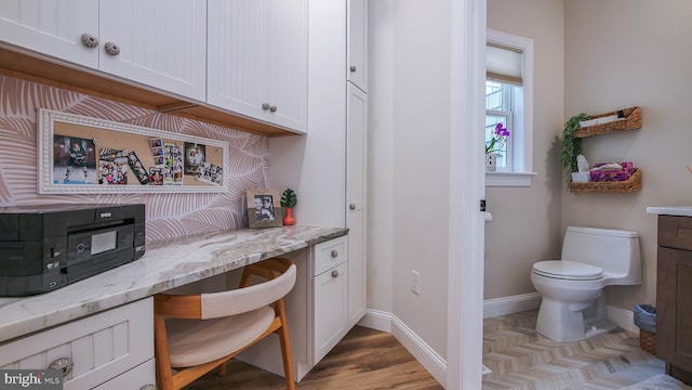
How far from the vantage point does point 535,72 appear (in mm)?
2430

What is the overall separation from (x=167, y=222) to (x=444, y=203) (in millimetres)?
1368

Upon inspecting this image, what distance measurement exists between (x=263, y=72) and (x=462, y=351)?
1669mm

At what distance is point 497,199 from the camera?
91.3 inches

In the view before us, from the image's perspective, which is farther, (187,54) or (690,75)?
(690,75)

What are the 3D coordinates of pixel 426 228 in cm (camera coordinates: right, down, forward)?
(47, 19, 165)

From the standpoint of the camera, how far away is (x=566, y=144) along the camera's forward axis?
7.78 ft

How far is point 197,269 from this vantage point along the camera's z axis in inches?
32.5

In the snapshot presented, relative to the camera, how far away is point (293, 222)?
69.1 inches

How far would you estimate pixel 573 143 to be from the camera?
93.0 inches

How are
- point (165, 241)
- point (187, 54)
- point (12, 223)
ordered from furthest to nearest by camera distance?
1. point (165, 241)
2. point (187, 54)
3. point (12, 223)

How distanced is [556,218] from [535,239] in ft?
1.02

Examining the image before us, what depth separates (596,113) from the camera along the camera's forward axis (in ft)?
7.47

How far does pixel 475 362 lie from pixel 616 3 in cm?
284

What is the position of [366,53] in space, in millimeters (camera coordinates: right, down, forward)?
(139, -981, 1959)

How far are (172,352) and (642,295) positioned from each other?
288 centimetres

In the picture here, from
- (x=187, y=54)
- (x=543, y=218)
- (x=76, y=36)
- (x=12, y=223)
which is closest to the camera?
(x=12, y=223)

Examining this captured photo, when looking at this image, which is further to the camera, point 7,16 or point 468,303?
point 468,303

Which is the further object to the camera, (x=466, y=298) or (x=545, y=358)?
(x=545, y=358)

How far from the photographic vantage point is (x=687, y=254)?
1.41 meters

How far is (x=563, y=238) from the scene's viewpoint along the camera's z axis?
97.7 inches

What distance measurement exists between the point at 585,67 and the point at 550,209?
3.98ft

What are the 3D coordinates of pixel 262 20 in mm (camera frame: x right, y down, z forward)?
(-418, -871, 1404)
